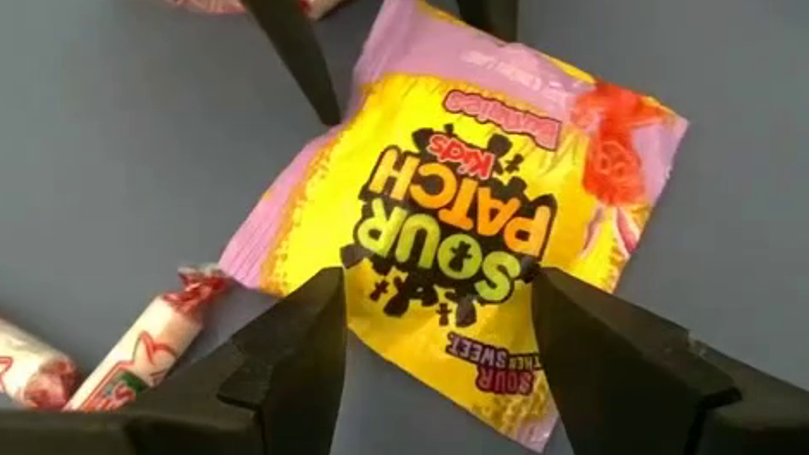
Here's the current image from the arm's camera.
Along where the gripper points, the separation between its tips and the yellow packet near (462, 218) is 0.005 m.
